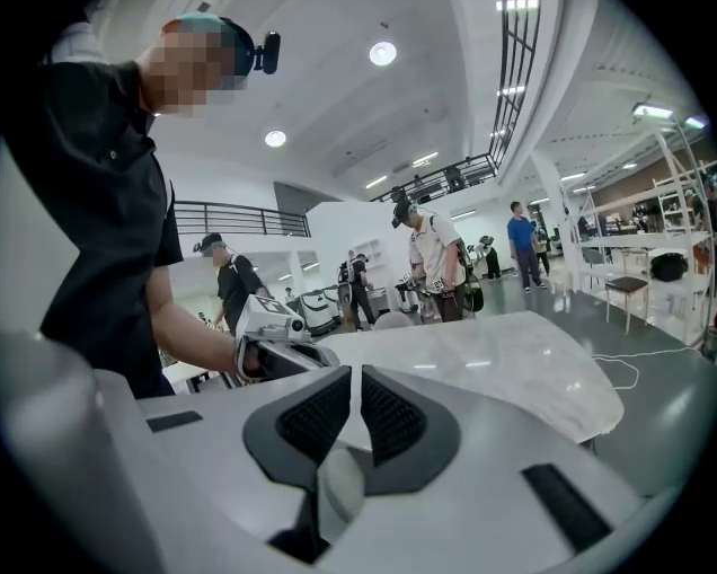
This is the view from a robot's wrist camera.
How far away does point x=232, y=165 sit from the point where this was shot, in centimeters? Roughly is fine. about 357cm
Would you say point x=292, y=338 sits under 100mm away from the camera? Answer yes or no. no
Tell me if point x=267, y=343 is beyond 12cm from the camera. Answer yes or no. yes
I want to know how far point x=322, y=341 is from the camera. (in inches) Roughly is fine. about 44in
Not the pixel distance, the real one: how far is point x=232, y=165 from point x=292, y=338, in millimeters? about 5995mm
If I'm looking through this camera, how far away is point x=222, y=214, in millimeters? about 3325mm
